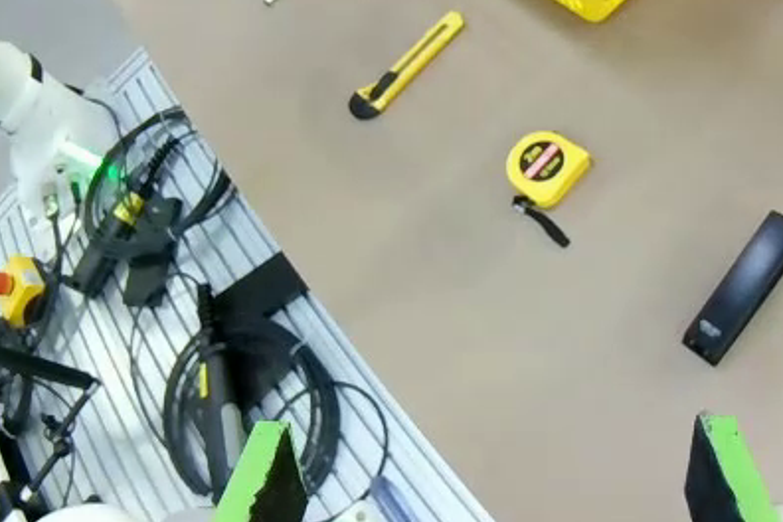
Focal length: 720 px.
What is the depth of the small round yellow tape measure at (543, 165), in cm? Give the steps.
Physical span ~ 6.1 cm
Opposite edges: (521, 193), (567, 138)
Span in pixels = sqrt((567 - 521)**2 + (193 - 138)**2) = 72 px
Distance from the camera = focal length * physical span / span in pixels = 720 * 6.1 / 72 = 61.0 cm
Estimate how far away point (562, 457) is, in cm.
51.8
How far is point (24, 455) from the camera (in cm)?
82.7
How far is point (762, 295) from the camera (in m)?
0.485
